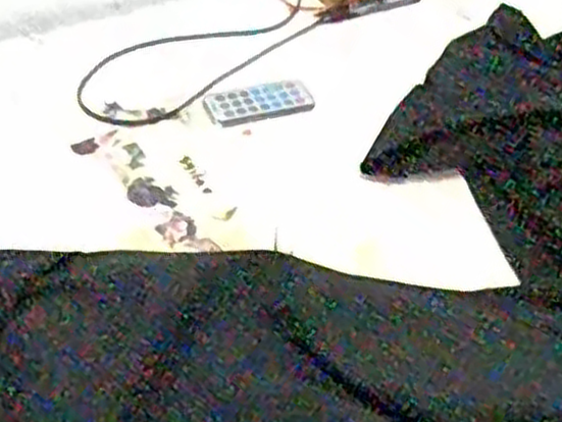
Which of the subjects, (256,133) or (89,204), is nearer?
(89,204)

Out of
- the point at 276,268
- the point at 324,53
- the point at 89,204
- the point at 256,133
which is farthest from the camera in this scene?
the point at 324,53

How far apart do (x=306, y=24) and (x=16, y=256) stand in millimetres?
367

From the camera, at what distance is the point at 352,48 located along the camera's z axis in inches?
28.78

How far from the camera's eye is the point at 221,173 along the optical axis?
595 mm

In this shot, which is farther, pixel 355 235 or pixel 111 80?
pixel 111 80

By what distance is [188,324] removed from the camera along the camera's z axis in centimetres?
44.5

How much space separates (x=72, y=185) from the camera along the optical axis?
0.574 metres

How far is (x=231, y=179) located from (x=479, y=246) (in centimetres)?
17.9

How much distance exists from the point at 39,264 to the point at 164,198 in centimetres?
10.7

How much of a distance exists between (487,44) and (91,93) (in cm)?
31.6

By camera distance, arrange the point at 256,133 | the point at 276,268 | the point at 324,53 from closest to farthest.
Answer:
1. the point at 276,268
2. the point at 256,133
3. the point at 324,53

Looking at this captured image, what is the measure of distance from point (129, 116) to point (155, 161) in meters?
0.064

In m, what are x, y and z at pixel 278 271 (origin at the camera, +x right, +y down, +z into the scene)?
(-0.001, 0.034, 0.467)

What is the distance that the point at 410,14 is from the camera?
77.5cm

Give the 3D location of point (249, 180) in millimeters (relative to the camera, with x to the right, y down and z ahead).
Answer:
(-23, -22, 590)

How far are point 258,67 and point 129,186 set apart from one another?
0.176 meters

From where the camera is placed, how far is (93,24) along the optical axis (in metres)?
0.724

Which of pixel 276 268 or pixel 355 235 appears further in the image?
pixel 355 235

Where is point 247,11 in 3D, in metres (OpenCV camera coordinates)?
(-0.032, -0.187, 0.766)

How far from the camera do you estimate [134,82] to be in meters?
0.673

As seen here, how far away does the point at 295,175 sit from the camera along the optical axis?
59.7 cm

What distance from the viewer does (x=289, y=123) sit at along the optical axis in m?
0.640
